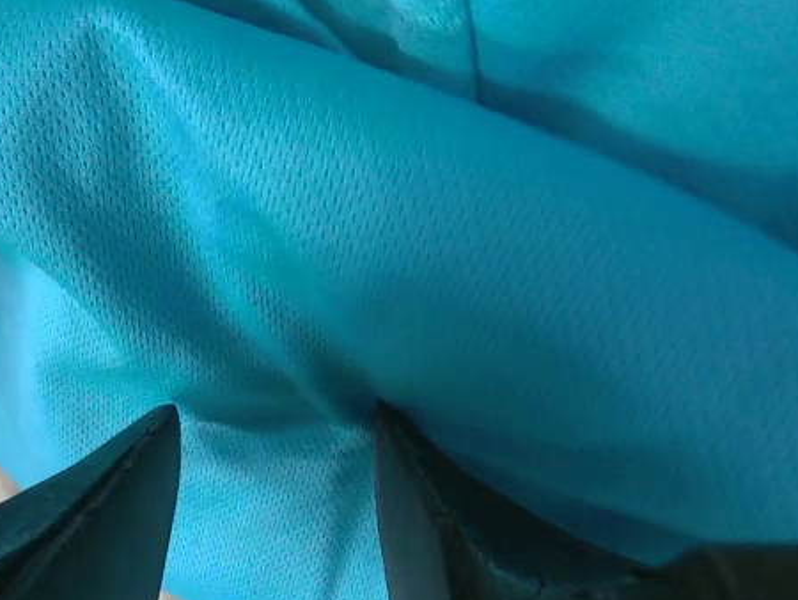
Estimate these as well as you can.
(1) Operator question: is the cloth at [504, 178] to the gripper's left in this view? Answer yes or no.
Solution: no
